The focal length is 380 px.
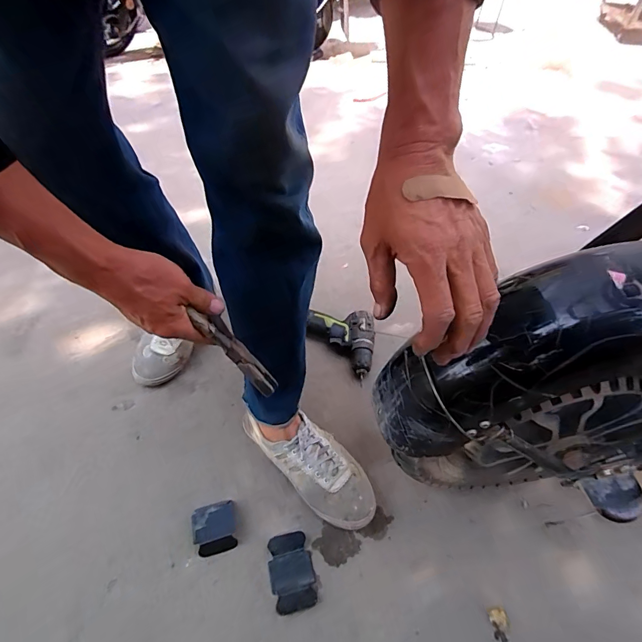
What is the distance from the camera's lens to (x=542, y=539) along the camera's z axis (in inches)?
22.85

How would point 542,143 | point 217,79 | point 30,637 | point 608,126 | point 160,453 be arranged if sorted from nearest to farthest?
point 217,79
point 30,637
point 160,453
point 542,143
point 608,126

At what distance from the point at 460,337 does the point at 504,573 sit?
463 mm

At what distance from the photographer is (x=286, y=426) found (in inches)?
23.19

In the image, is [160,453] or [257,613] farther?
[160,453]

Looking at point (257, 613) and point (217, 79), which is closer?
point (217, 79)

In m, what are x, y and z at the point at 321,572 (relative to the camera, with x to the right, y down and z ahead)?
(0.000, 0.357, 0.540)

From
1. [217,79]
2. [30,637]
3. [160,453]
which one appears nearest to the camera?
[217,79]

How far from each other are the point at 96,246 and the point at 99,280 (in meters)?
0.029

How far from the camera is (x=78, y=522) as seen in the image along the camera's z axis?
0.566 m

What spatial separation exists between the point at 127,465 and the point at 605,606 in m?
0.738

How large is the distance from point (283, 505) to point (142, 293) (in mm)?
425

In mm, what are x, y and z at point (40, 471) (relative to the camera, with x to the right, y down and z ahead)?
(-460, 248, 622)

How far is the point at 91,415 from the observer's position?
690mm

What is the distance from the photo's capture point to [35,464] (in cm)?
62.9

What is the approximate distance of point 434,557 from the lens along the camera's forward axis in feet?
1.839

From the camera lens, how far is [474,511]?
0.600m

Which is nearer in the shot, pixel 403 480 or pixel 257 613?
pixel 257 613

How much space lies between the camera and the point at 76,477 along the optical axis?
2.026ft

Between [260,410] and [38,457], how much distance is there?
39.9 cm

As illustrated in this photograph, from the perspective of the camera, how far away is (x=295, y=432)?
1.965ft

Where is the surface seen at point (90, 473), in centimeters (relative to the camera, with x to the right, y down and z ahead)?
(-37.7, 25.0, 62.1)

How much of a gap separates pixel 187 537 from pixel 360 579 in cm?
25.9
